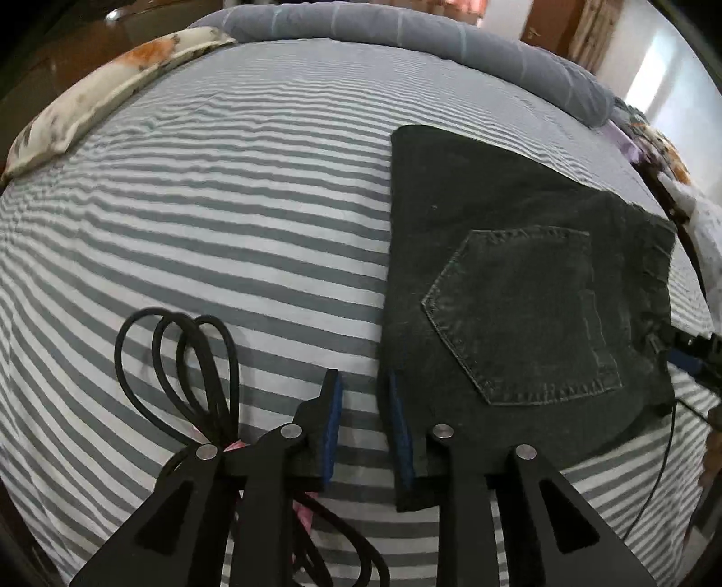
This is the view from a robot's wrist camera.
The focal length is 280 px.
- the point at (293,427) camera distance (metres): 0.08
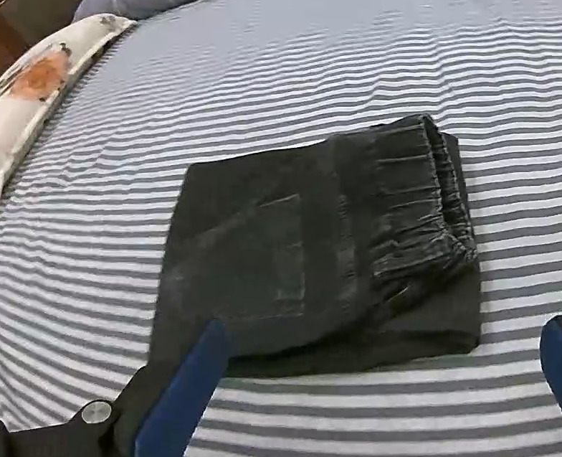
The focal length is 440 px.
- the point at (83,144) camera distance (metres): 0.70
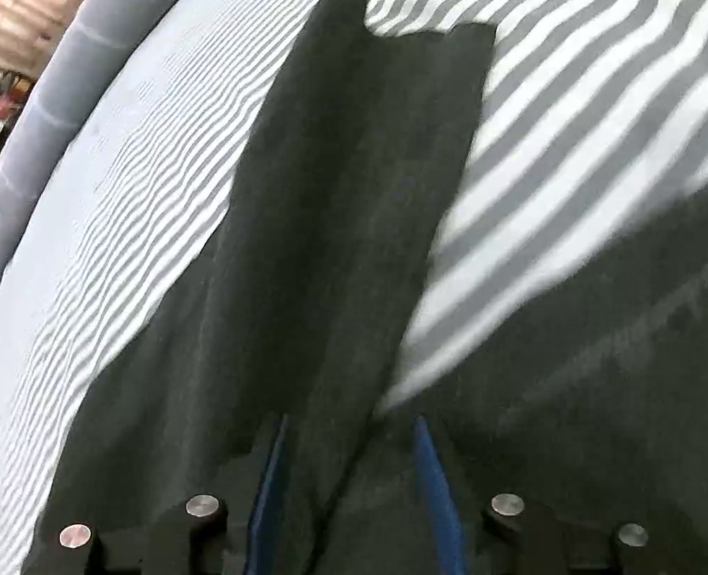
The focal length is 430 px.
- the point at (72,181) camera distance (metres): 0.55
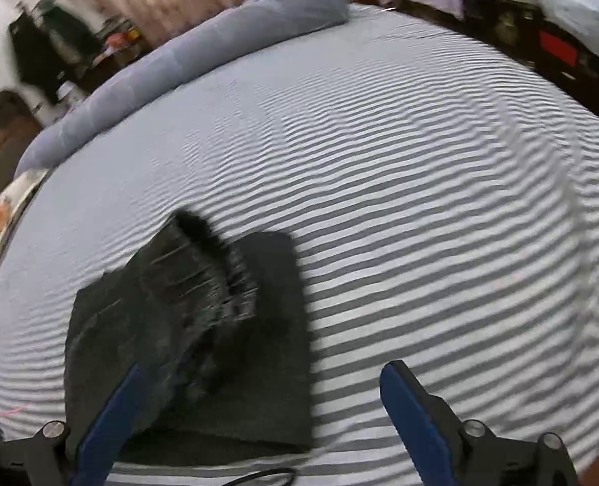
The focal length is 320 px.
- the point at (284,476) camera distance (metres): 0.18
